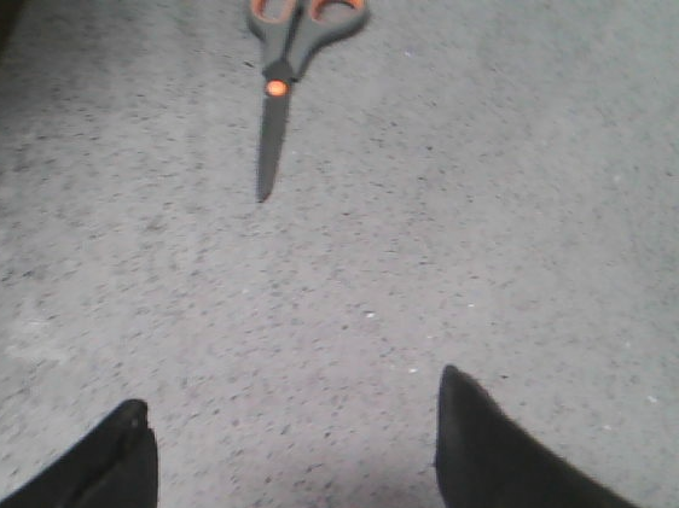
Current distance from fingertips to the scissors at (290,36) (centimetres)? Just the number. 32.7
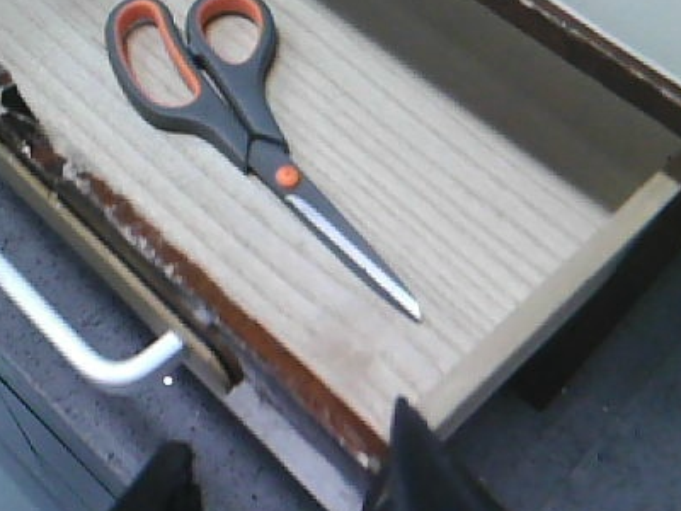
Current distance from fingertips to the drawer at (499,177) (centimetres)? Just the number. 25.9
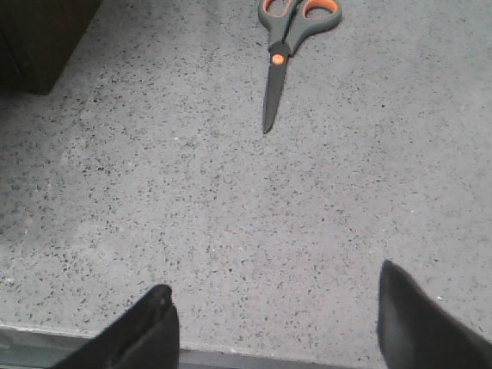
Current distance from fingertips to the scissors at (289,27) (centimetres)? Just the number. 34.2
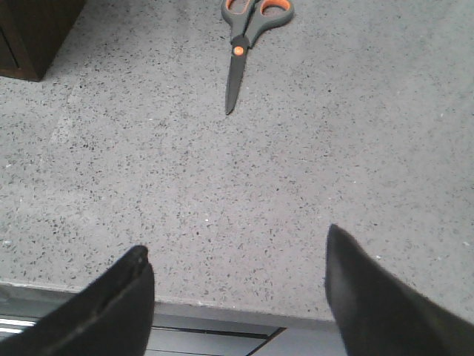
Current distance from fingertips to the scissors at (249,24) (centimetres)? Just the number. 33.8
